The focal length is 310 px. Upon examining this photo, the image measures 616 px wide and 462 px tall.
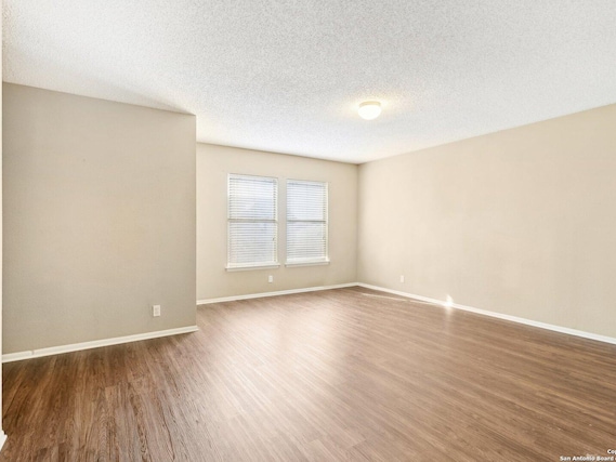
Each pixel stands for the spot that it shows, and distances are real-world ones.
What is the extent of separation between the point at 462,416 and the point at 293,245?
444 centimetres

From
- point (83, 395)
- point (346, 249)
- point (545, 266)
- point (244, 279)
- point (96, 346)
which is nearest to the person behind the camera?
point (83, 395)

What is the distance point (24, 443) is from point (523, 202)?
18.3ft

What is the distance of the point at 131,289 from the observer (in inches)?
141

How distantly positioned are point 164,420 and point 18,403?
1175mm

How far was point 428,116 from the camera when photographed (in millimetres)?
3994

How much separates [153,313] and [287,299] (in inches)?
97.7

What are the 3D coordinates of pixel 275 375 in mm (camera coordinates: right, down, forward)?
(-287, 1276, 2709)

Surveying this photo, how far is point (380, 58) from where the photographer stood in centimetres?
263

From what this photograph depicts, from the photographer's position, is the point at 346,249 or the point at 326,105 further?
the point at 346,249

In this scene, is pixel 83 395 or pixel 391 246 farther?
pixel 391 246

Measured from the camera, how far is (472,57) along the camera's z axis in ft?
8.54

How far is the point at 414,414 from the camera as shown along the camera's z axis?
213 cm

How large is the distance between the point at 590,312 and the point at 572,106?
245 centimetres

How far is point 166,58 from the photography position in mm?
2654

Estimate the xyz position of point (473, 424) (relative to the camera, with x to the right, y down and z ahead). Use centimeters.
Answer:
(108, 126, 202)

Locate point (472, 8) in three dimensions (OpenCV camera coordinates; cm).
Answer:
(107, -145, 201)

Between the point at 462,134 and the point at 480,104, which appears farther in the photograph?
the point at 462,134

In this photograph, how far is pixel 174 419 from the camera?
2.08 metres

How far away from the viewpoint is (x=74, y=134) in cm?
332

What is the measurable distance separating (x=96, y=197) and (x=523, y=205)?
17.8ft

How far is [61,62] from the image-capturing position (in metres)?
2.69

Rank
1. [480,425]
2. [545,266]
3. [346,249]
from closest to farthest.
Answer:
[480,425] < [545,266] < [346,249]
